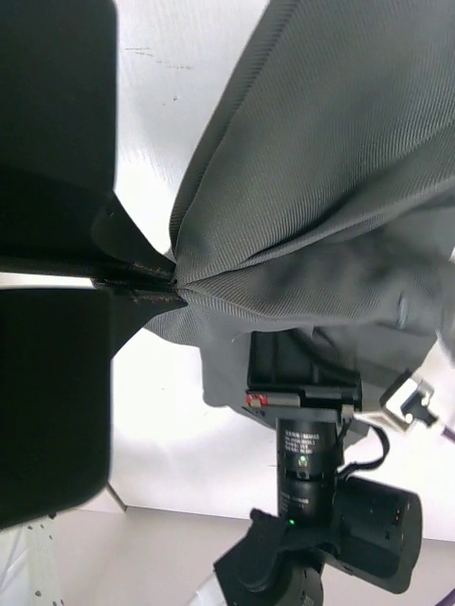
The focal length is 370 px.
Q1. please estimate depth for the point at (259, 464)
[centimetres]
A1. 59.1

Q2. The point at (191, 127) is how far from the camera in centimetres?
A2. 27.4

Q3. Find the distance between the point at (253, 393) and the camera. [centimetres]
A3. 33.2

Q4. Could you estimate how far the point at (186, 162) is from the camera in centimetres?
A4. 29.1

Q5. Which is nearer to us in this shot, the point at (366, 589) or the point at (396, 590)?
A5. point at (396, 590)

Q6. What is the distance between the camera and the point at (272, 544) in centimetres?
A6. 28.9

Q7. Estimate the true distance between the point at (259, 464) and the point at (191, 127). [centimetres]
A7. 50.7

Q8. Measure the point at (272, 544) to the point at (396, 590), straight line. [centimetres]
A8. 9.0

